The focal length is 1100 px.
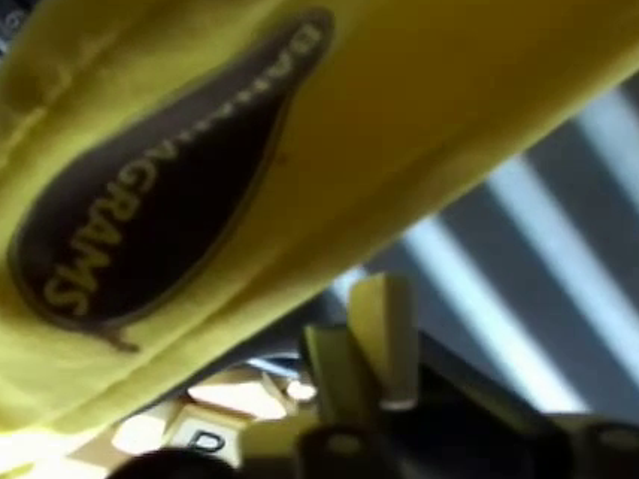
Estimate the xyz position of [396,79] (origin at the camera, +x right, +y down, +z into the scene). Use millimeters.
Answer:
(10, -21, 146)

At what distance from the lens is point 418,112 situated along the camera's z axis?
5.81 inches

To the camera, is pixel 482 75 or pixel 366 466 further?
pixel 482 75

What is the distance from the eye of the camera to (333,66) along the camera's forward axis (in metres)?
0.142

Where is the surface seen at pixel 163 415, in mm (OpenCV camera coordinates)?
(-38, 42, 260)

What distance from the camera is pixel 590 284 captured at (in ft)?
0.714

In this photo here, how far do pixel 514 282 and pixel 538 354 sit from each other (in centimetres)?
1.7

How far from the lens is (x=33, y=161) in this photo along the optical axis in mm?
131

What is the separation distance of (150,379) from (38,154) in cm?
3.7

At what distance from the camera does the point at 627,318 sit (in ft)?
0.718

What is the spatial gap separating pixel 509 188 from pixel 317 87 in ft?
0.261

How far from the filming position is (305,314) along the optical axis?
9.14 inches

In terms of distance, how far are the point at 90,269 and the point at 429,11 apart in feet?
0.180

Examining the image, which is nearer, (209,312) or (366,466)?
(366,466)

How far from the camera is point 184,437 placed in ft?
0.855

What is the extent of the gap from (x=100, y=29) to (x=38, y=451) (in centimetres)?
6.2

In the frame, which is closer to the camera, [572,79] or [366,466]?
[366,466]

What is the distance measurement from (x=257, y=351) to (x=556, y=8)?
112 millimetres

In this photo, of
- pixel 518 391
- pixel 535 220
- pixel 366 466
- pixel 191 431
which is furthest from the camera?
pixel 191 431

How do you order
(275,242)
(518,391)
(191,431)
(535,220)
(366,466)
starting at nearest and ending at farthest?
(366,466) → (275,242) → (535,220) → (518,391) → (191,431)

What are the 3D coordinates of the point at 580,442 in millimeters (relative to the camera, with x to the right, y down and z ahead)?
(30, 24, 133)

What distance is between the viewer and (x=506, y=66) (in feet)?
0.488

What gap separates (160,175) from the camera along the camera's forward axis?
13.9cm
